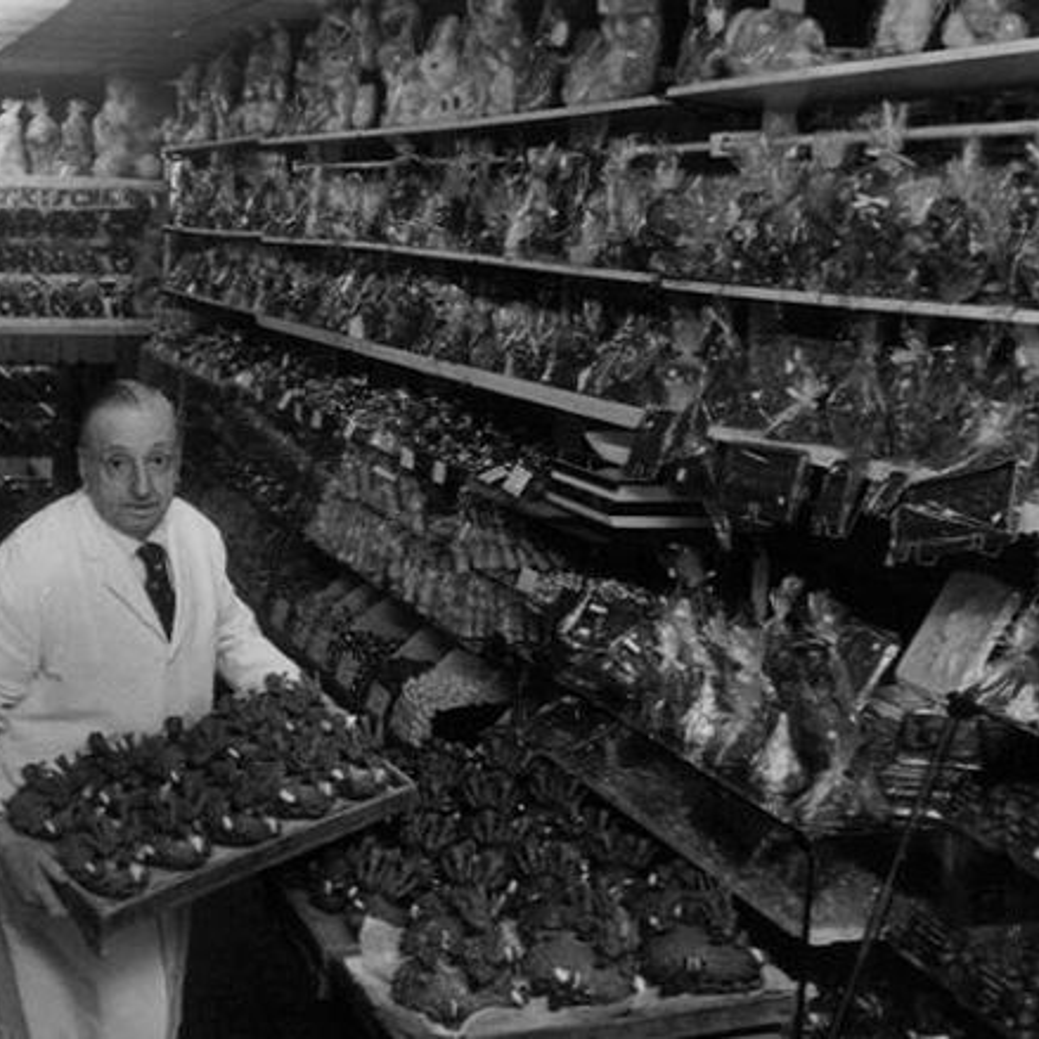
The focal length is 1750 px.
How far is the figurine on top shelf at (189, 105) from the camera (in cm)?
721.9
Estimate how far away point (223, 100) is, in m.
6.859
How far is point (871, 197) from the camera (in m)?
2.674
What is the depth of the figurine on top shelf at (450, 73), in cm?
487.1
